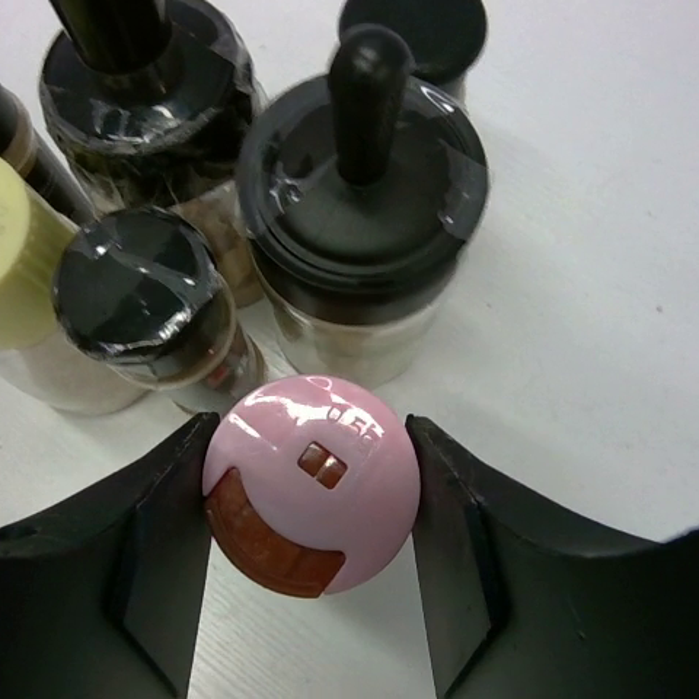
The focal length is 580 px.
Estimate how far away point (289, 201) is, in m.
0.134
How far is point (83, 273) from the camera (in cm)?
13.6
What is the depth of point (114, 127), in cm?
14.1
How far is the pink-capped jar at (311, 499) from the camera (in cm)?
11.9
